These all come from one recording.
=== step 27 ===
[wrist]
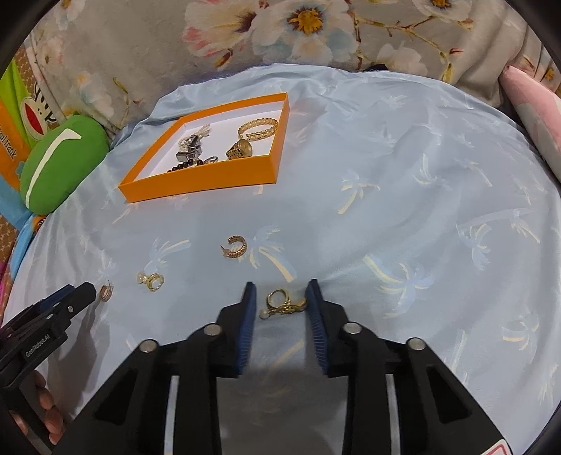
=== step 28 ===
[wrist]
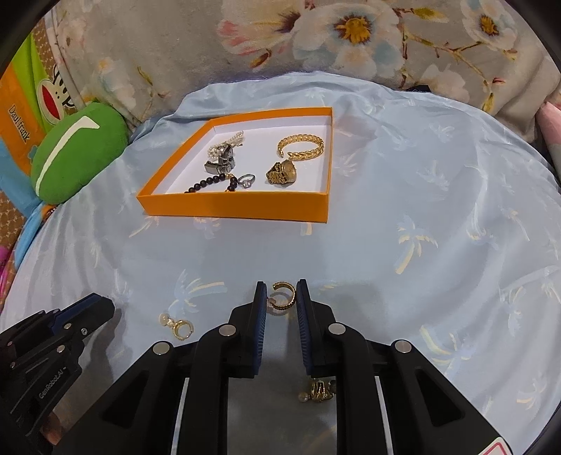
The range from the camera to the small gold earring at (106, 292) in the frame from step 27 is 15.1 cm.
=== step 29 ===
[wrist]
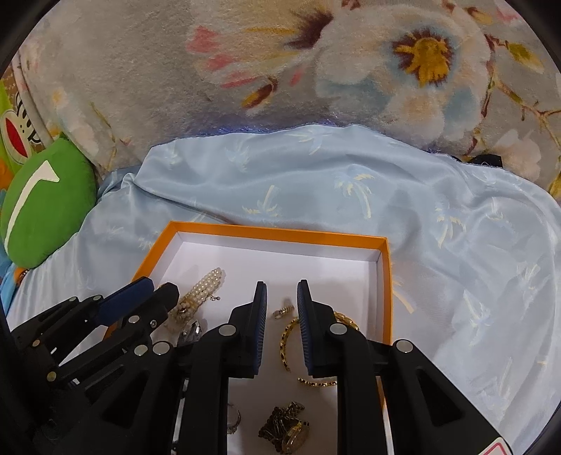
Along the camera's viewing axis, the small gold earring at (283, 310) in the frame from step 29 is 15.8 cm out.
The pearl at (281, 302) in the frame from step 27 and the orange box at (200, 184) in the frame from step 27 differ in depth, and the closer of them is the pearl.
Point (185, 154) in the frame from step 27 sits 26.5 cm from the camera.
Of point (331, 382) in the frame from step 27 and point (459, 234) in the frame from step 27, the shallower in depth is point (331, 382) in the frame from step 27.
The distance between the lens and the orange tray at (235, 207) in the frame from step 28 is 18.5 cm.
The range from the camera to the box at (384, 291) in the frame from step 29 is 13.8 cm.
